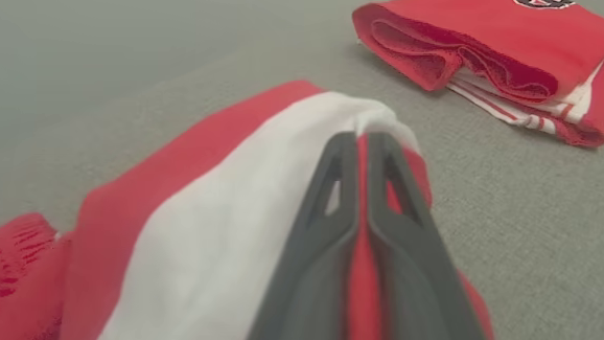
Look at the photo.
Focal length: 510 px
Q: How far does the spot at pixel (544, 317) lie from the point of view of this shot? (in inches) Roughly is fine.
A: roughly 9 in
Q: how far between the spot at pixel (178, 2) and the spot at pixel (462, 43)
(in inches) Roughly is fine.
A: roughly 17 in
Q: Find the real distance, not the image one, between the spot at pixel (511, 62) and the spot at pixel (571, 89). (in inches) Roughly is fine.
A: roughly 2 in
Q: Is the spot at pixel (571, 89) farther from the camera than the spot at pixel (263, 23)? Reply YES or NO.
A: NO
